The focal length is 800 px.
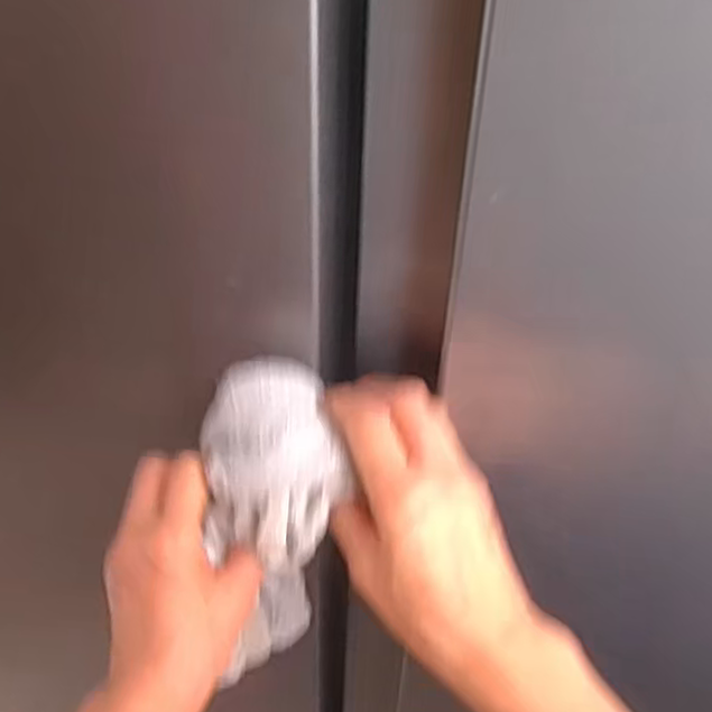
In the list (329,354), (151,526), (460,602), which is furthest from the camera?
(329,354)

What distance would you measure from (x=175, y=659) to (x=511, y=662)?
15.2 cm

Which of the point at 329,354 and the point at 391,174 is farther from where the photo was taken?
the point at 329,354

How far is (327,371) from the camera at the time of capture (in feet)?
1.465

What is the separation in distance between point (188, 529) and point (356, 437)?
0.094 meters

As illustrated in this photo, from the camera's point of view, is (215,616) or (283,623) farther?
(283,623)

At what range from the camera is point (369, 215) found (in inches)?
15.74

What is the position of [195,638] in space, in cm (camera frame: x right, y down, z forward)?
(-7.6, 13.4, 37.4)

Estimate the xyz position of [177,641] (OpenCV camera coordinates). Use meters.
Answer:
(-0.084, 0.135, 0.371)

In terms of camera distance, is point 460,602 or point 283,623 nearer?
point 460,602

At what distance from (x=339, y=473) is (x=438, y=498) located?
0.053 m

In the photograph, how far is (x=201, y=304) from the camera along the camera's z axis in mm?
760

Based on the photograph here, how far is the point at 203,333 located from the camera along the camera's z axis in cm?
77.0

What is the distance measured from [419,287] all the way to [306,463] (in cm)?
10.2

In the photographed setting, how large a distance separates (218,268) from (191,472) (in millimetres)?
386

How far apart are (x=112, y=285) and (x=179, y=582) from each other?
0.407 metres

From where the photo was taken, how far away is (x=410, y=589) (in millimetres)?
352

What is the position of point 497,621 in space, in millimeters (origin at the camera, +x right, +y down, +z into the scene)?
(59, 113, 349)

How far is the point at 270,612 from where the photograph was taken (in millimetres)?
449

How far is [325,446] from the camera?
393 mm

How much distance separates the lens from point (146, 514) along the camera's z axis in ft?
1.289

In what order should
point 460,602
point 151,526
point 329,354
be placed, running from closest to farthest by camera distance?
1. point 460,602
2. point 151,526
3. point 329,354

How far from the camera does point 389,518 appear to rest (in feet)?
1.163
